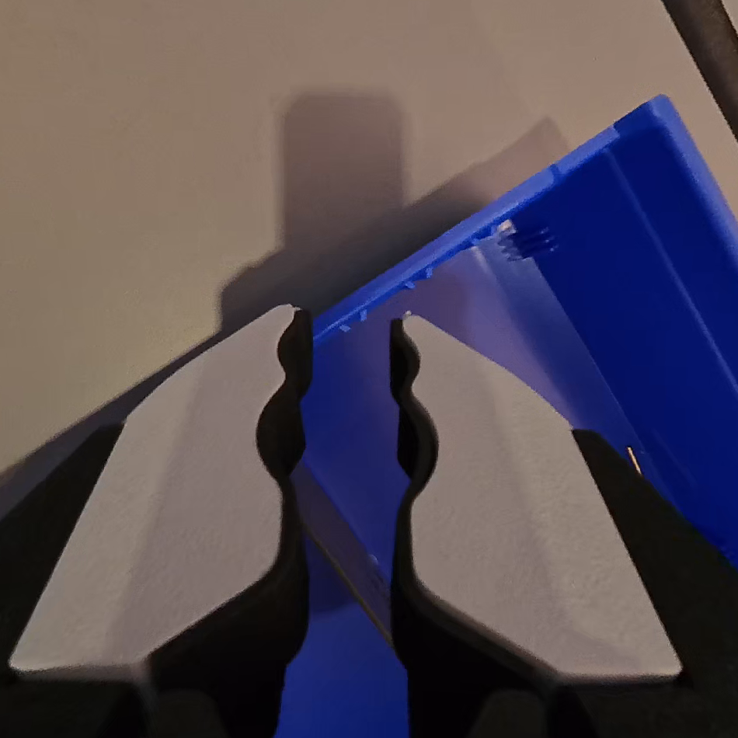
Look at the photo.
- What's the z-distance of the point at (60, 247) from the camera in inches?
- about 9.4 inches
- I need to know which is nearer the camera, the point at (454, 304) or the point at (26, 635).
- the point at (26, 635)
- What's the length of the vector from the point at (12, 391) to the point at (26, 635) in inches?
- about 8.3 inches
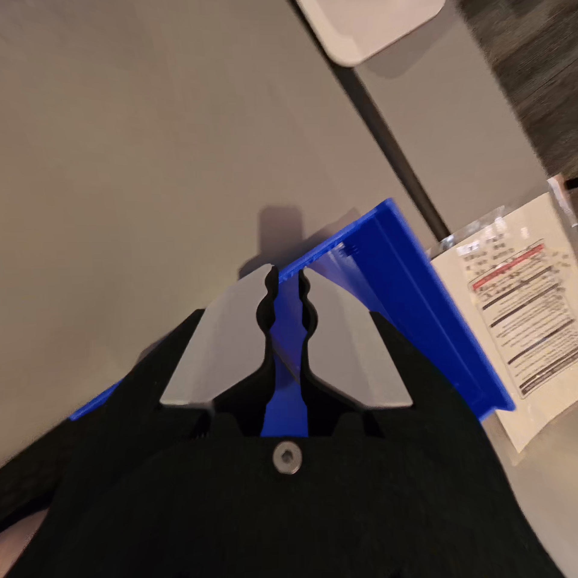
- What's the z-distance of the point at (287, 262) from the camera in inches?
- about 11.1 inches
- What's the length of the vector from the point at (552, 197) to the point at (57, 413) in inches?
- about 25.5 inches
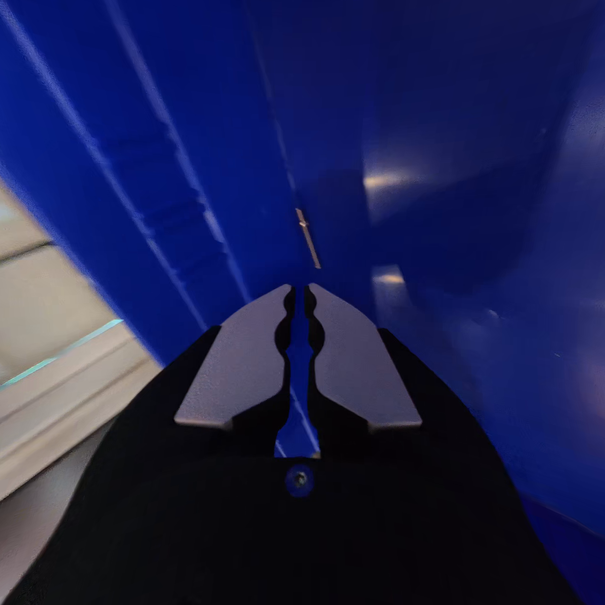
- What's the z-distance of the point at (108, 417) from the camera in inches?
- about 71.4 inches
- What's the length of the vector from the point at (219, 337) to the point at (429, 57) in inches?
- about 4.3 inches
